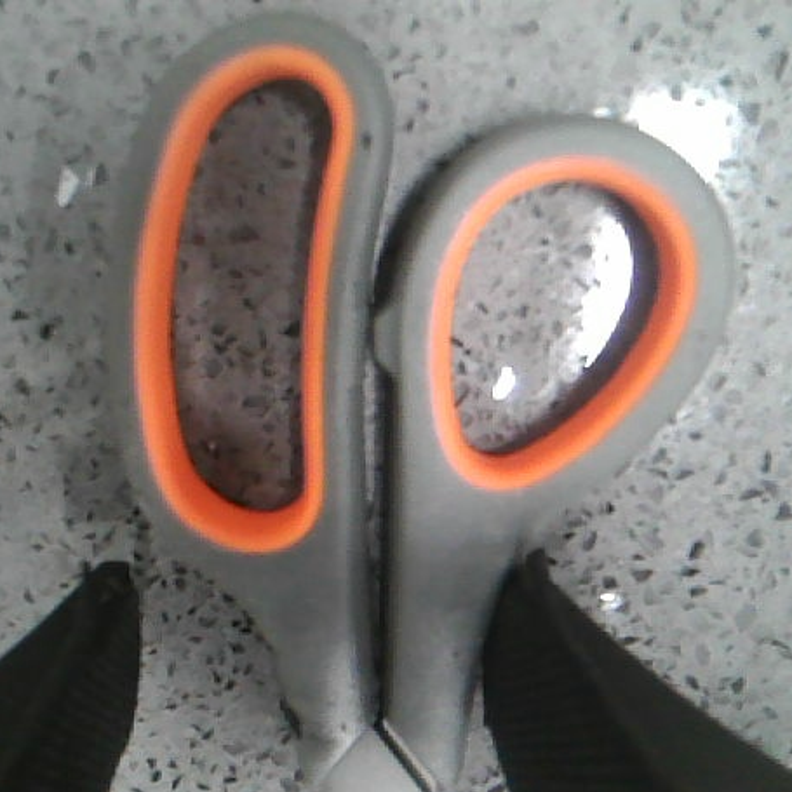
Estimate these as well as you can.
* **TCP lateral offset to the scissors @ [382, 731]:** Right: 0.010 metres
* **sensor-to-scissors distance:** 0.127 metres
